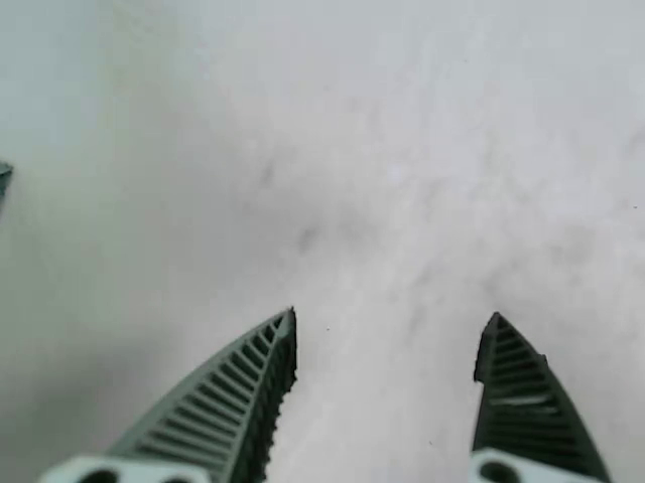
Question: What's the distance to the surface at [500, 161] from the camera position?
Answer: 16.5 cm.

Question: From the surface at [425, 344], how far is the surface at [492, 183]?
Answer: 6.2 cm.

Question: what depth is the surface at [456, 354] at
Answer: 16.2 cm.

Question: How far back from the lens is the surface at [233, 23]?
Answer: 17.0 cm.

Question: How far are the surface at [522, 148] and the surface at [456, 354] from each other?
Answer: 7.8 cm.

